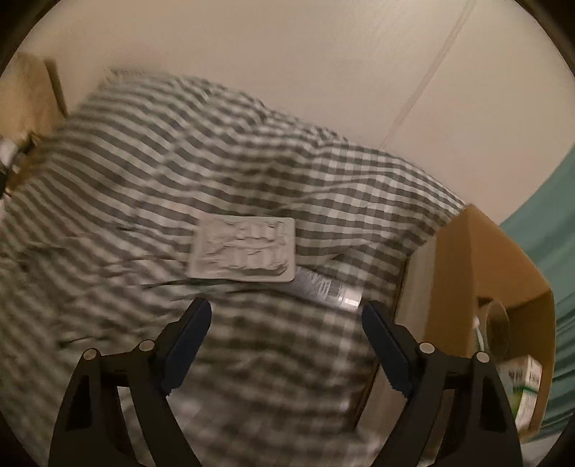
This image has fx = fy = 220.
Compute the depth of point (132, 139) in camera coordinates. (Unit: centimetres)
18.7 cm
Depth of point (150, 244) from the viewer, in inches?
7.0 in
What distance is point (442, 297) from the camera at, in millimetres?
123 mm
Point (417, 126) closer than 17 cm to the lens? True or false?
false
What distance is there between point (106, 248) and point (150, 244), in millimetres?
46 mm
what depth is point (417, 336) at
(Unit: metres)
0.129 m
